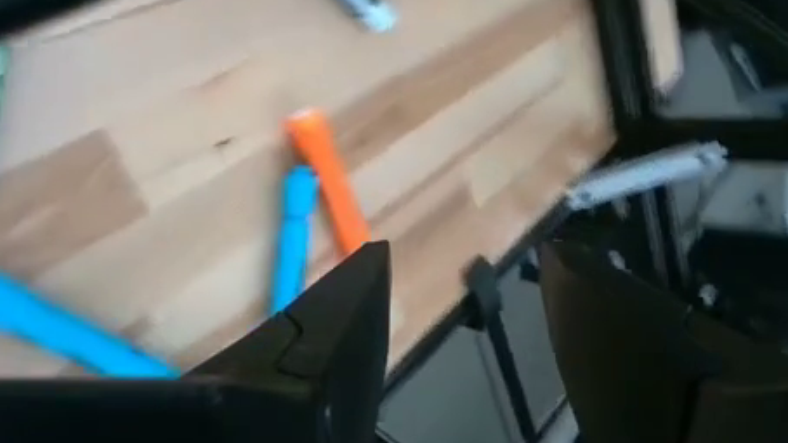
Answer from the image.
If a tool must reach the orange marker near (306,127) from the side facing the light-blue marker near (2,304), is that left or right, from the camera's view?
left
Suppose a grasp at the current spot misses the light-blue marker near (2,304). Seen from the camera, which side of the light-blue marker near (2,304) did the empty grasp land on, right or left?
right
